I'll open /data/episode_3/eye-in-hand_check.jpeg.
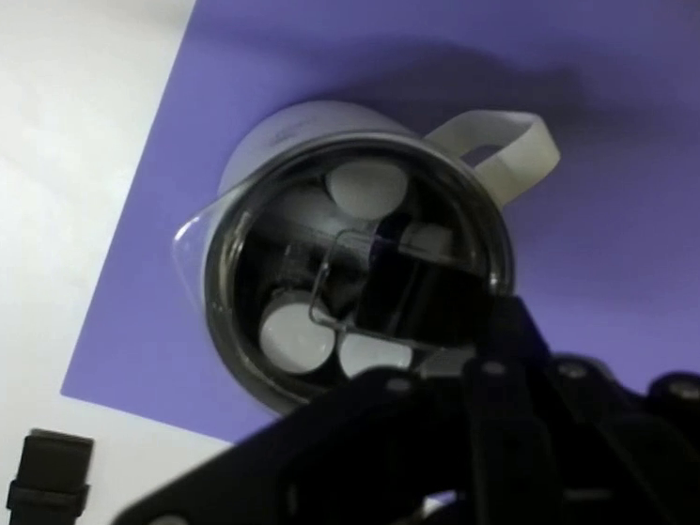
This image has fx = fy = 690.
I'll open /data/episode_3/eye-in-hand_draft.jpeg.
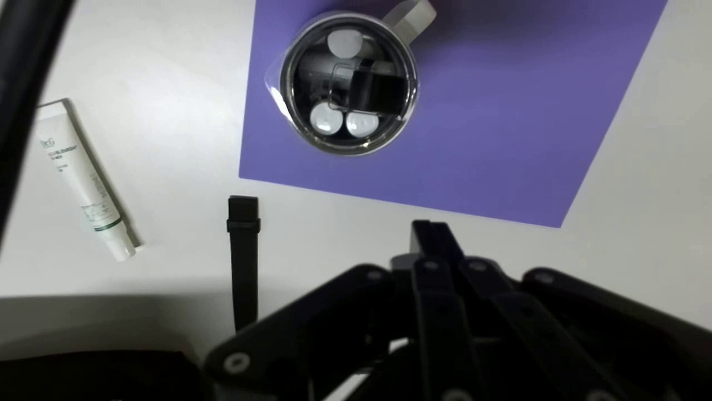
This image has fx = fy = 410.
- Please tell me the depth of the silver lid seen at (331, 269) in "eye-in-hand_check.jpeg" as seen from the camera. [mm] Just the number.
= 189
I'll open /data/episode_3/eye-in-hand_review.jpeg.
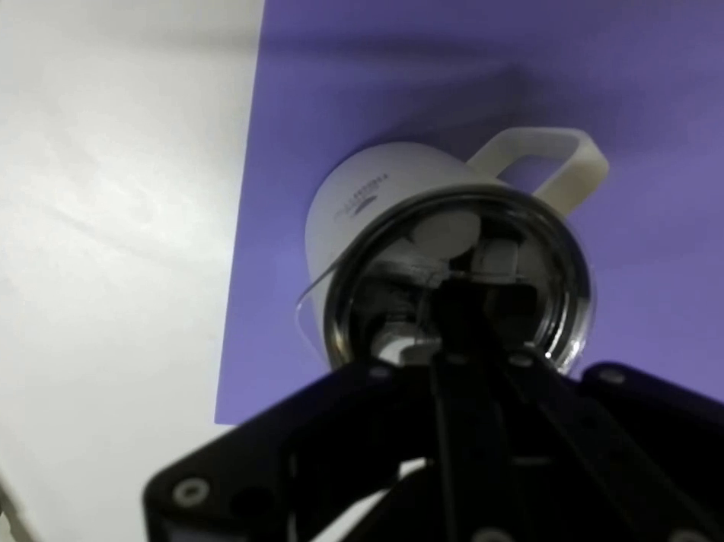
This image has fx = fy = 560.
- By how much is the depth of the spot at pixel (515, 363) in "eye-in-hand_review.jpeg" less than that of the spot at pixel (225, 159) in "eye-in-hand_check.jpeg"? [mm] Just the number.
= 139
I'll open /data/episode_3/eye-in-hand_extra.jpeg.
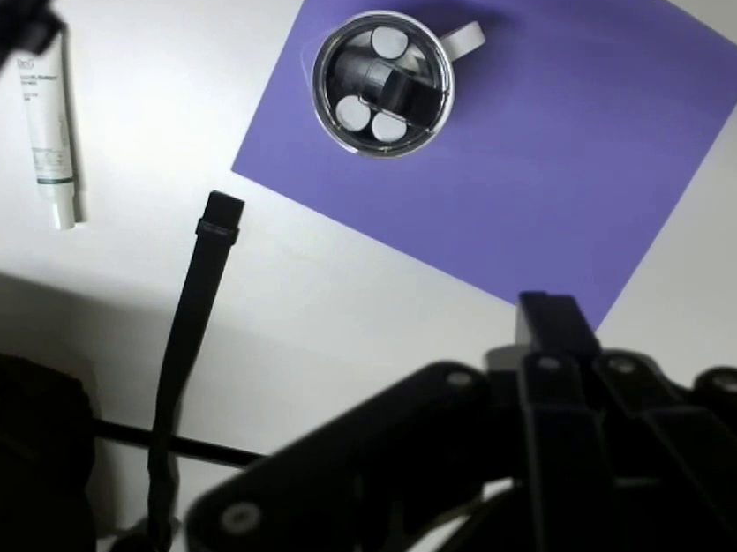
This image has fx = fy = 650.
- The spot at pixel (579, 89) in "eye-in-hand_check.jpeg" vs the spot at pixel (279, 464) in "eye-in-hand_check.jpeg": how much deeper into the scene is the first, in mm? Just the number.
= 177
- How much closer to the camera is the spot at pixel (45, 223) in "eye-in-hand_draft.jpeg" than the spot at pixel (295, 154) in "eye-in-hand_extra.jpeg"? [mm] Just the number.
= 124
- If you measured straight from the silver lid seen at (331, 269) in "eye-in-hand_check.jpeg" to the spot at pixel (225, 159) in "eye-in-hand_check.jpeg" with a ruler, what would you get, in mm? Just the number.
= 97
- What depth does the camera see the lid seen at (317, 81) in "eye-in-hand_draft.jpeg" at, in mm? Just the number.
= 255
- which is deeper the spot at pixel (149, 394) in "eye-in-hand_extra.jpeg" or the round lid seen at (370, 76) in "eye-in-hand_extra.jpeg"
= spot at pixel (149, 394) in "eye-in-hand_extra.jpeg"
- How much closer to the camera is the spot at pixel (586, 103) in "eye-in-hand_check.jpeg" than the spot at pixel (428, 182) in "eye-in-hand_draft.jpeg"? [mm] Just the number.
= 112
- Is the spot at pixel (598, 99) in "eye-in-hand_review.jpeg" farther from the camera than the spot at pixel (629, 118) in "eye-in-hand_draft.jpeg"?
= no
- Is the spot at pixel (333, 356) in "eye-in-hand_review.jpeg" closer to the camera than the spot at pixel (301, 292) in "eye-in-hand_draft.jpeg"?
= yes
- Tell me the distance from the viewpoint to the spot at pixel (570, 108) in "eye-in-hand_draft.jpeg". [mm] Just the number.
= 371
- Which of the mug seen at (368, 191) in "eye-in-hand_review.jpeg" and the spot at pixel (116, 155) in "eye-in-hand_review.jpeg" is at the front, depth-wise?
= mug seen at (368, 191) in "eye-in-hand_review.jpeg"
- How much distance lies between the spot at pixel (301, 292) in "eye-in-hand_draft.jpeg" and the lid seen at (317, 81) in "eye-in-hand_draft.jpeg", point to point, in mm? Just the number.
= 250
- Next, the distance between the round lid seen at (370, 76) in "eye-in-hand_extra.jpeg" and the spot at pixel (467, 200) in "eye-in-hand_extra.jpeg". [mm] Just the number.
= 153
